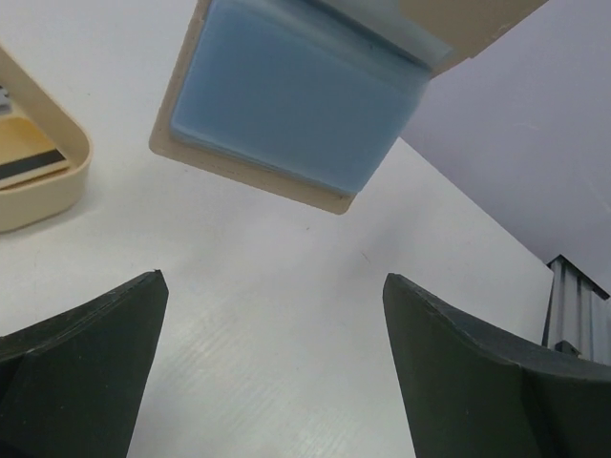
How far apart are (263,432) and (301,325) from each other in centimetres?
8.9

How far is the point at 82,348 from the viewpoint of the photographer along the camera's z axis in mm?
88

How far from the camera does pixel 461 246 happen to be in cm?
53.5

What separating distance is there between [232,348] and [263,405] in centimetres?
4.3

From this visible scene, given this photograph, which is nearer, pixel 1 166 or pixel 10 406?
pixel 10 406

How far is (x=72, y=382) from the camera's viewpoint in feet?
0.276

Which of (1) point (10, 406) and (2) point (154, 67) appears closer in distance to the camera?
(1) point (10, 406)

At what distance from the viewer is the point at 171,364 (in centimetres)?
25.4

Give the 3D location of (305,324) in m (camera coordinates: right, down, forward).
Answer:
(-0.001, 0.076, 0.327)

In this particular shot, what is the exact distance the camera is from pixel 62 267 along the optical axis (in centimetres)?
25.9

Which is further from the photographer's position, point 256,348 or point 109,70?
point 109,70

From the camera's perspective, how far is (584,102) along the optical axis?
565 mm

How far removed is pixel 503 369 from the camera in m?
0.068

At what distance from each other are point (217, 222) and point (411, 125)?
1.471 ft

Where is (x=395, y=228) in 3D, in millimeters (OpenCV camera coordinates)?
(104, 0, 484)

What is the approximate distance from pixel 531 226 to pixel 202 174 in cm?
53.1

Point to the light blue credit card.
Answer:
(298,109)

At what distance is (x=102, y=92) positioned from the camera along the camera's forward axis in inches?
15.19
